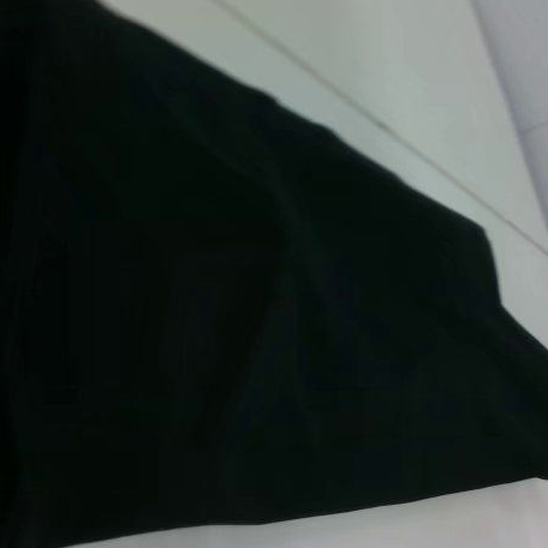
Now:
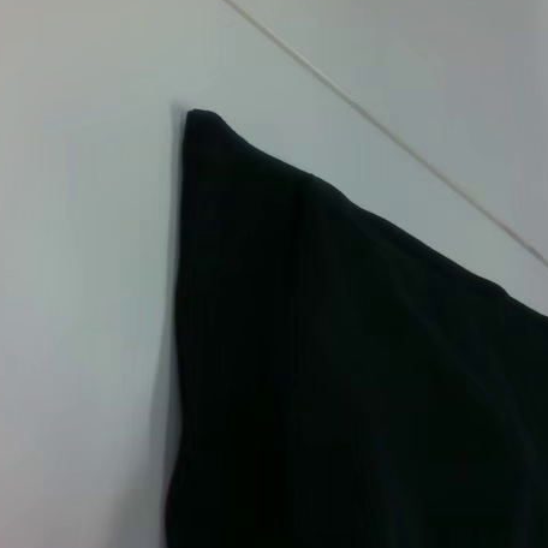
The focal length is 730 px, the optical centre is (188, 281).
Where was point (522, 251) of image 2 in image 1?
[297, 65]
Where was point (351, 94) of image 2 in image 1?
out of view
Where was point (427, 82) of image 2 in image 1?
out of view
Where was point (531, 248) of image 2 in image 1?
[307, 62]
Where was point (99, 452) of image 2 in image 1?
out of view
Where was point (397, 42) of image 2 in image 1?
out of view
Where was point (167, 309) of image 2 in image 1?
out of view
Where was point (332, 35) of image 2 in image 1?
out of view
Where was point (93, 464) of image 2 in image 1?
out of view
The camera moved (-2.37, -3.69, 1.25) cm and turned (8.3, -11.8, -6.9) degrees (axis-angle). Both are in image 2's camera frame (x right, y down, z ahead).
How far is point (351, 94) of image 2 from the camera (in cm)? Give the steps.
Same point in image 1: out of view, so can't triangulate
Depth: about 35.8 cm
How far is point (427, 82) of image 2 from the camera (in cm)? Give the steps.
Same point in image 1: out of view, so can't triangulate
Depth: about 42.7 cm
